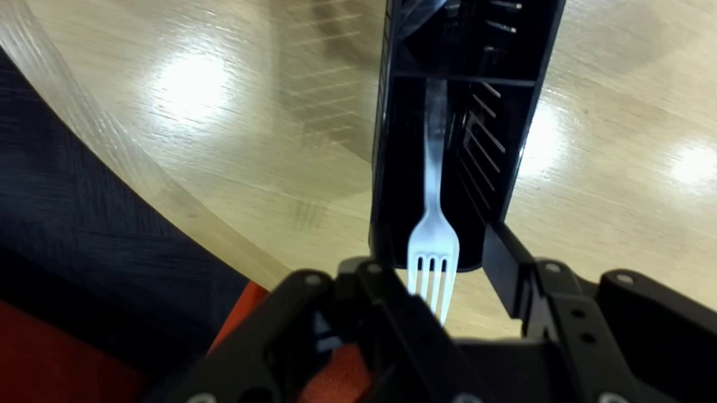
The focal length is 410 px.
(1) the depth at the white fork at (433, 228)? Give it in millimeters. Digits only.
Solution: 192
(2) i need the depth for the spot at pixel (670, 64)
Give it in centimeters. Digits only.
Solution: 25.8
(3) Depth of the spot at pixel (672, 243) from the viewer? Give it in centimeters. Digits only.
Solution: 32.6
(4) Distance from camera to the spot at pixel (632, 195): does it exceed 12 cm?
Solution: Yes
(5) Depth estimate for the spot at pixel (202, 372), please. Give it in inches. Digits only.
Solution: 3.3
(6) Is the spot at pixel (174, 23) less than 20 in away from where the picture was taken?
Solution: Yes
